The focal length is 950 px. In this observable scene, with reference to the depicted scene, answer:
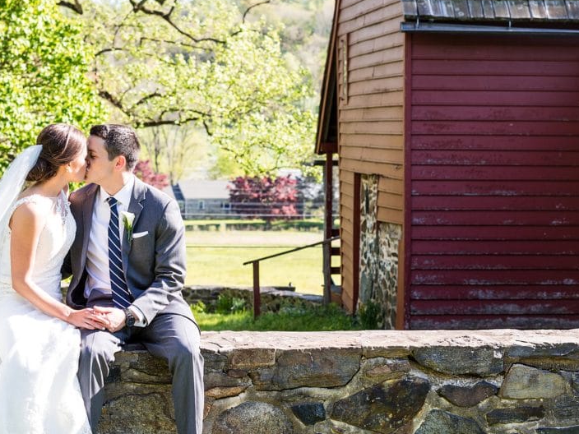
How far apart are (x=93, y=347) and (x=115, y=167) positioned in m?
0.93

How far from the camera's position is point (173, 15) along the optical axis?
23204 mm

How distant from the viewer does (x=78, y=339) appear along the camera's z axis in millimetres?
4026

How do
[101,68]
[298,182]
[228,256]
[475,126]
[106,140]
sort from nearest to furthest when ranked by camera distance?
1. [106,140]
2. [475,126]
3. [101,68]
4. [228,256]
5. [298,182]

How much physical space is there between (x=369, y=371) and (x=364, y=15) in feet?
30.3

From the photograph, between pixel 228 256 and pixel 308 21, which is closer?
pixel 228 256

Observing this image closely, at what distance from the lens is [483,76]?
10516 millimetres

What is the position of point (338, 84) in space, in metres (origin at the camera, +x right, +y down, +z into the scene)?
(0.77, -2.10, 15.09)

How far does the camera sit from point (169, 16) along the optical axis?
74.8 ft

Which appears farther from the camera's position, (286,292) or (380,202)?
(286,292)

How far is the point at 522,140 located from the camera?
34.8 ft

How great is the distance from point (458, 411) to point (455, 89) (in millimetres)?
6624

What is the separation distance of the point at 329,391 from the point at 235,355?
0.47 m

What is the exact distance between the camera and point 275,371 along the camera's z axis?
423cm

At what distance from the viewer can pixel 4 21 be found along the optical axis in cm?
1576

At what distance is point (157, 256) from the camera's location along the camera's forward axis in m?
4.44

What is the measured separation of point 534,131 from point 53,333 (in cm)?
769

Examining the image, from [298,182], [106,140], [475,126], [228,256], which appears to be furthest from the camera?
[298,182]

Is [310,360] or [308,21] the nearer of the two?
[310,360]

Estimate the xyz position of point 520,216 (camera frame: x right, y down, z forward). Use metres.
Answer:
(2.55, 0.00, 10.59)

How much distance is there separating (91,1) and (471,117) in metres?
15.3

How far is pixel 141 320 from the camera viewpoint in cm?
422

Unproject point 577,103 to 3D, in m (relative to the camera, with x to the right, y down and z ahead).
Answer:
(3.17, -1.25, 10.61)
